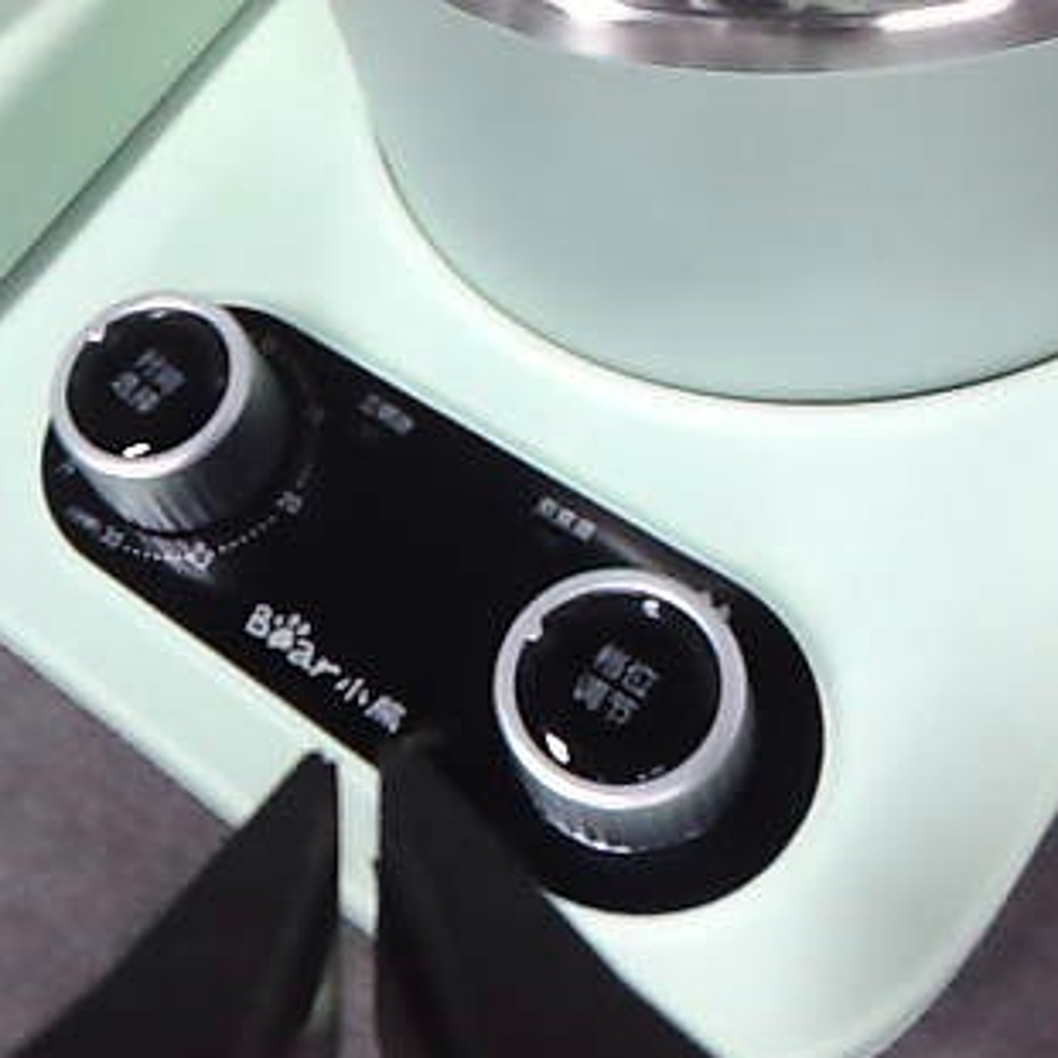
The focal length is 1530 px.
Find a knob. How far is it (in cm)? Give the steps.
Location: (616, 677)
Opposite edges: (604, 570), (644, 847)
Size in pixels = sqrt((644 - 604)^2 + (847 - 570)^2) = 280 px
Real size ≈ 3.6 cm
Distance = focal length * real size / size in pixels = 1530 * 3.6 / 280 = 19.7 cm
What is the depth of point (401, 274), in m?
0.260
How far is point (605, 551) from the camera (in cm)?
22.8
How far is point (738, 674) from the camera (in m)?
0.197
